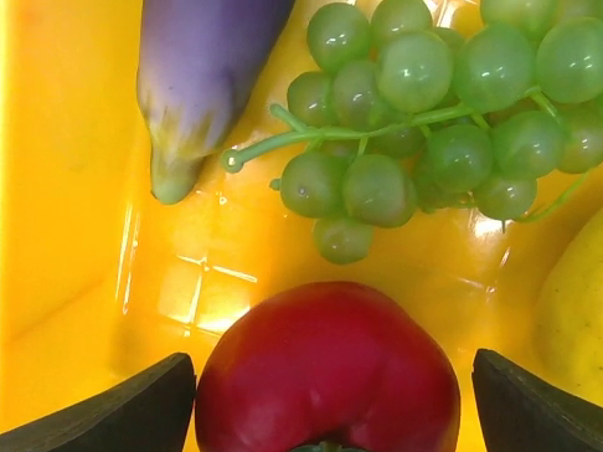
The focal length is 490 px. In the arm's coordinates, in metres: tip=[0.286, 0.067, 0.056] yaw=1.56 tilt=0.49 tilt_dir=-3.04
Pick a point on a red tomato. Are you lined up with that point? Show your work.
Red tomato: at (325, 374)
Where the gripper would land: (332, 363)
Offset right in the image ≈ 0.002 m
Offset up in the image ≈ 0.011 m (as if seen from straight overhead; perspective puts the point's pixel below the landing spot)
Image right, in the arm's axes = (cos(yaw), sin(yaw)) = (cos(1.56), sin(1.56)) = (0.011, 1.000)
Image up, in the arm's axes = (-sin(yaw), cos(yaw)) = (-1.000, 0.011)
Move = offset right × image right + offset up × image up = 0.002 × (0.011, 1.000) + 0.011 × (-1.000, 0.011) = (-0.011, 0.002) m
New position = tip + move = (0.286, 0.067) + (-0.011, 0.002) = (0.275, 0.069) m
Length of the move = √((-0.011)² + 0.002²) = 0.011 m
Lined up (within 0.02 m)? 0.011 < 0.02, so yes
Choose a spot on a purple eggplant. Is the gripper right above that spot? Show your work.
Purple eggplant: at (204, 47)
Where the gripper would land: (332, 363)
Offset right in the image ≈ -0.031 m
Offset up in the image ≈ 0.088 m
Image right, in the arm's axes = (cos(yaw), sin(yaw)) = (cos(1.56), sin(1.56)) = (0.011, 1.000)
Image up, in the arm's axes = (-sin(yaw), cos(yaw)) = (-1.000, 0.011)
Move = offset right × image right + offset up × image up = -0.031 × (0.011, 1.000) + 0.088 × (-1.000, 0.011) = (-0.088, -0.030) m
New position = tip + move = (0.286, 0.067) + (-0.088, -0.030) = (0.198, 0.037) m
Length of the move = √((-0.088)² + (-0.030)²) = 0.093 m
Lined up (within 0.02 m)? 0.093 ≥ 0.02, so no
